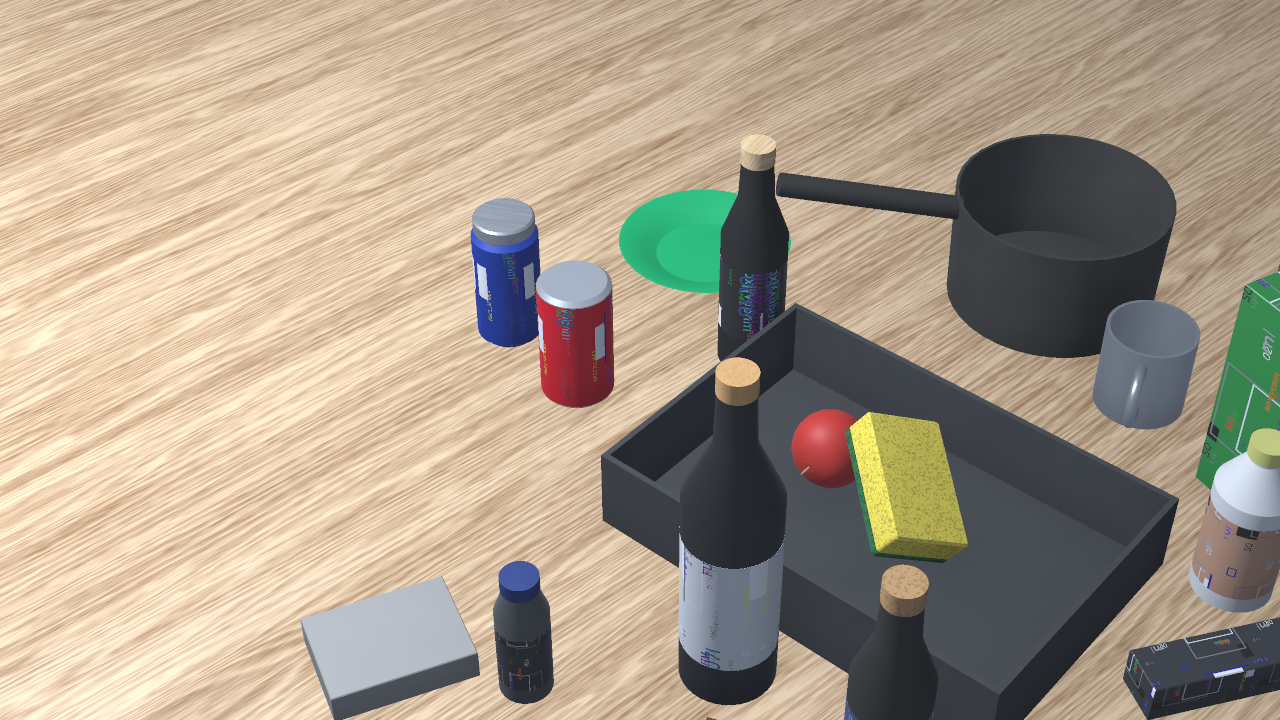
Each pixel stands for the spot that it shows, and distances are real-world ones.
> How far are the point at 814,384 and the point at 865,267 from each other?
About 0.6 ft.
> How far are the point at 1241,529 and the point at 1134,544 from each other?
About 0.3 ft.
> How far are the bottle at 895,655 and the point at 201,134 from each other?
About 3.6 ft.
> How far are the point at 705,223 and the point at 815,127 from each other?
About 0.7 ft.
> the depth at the bottle at 895,655?
About 4.0 ft.
> How far does the point at 865,267 lie from the point of view of this shot?
About 6.0 ft.
> Where along the depth axis is the point at 201,134, counting from the camera?
About 6.6 ft.
> What's the camera's distance to the point at 814,384?
About 5.6 ft.
